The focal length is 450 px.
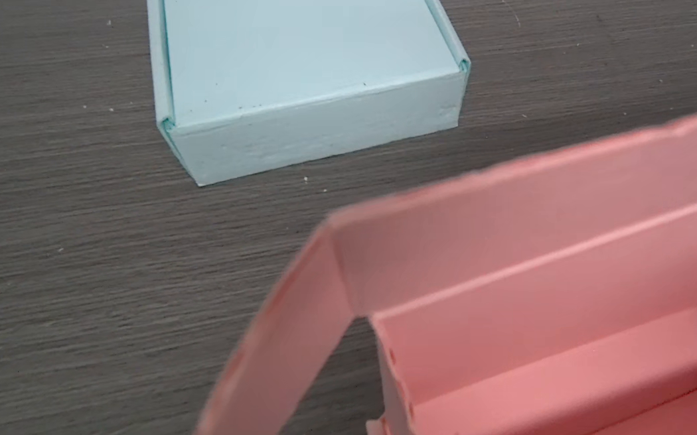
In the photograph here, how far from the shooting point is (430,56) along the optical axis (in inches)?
9.10

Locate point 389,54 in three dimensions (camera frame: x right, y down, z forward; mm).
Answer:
(24, -80, 233)

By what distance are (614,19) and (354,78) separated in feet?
0.711

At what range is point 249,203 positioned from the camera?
0.244m

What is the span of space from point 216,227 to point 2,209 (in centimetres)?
10.3

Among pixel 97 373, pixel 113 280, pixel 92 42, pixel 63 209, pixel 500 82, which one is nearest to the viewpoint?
pixel 97 373

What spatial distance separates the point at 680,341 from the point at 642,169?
137mm

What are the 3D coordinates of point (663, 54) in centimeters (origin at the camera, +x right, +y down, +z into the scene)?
(22.1, -10.7, 28.0)

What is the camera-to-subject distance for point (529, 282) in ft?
0.320

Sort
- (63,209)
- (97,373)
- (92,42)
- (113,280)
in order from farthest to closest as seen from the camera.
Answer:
(92,42)
(63,209)
(113,280)
(97,373)

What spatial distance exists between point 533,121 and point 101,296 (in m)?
0.242

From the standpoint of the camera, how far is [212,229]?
238 millimetres

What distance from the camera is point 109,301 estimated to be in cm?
22.3

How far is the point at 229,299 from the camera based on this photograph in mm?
219

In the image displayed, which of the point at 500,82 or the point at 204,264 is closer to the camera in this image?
the point at 204,264

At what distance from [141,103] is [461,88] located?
0.606 feet

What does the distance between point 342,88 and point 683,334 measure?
0.602 feet

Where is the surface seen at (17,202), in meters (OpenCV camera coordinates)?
(-0.161, -0.007, 0.253)

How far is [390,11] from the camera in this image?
0.250 m

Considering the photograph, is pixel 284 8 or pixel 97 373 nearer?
pixel 97 373

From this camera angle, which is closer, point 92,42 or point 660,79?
point 660,79

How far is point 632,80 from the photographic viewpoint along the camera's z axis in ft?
0.885

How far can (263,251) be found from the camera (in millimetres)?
229
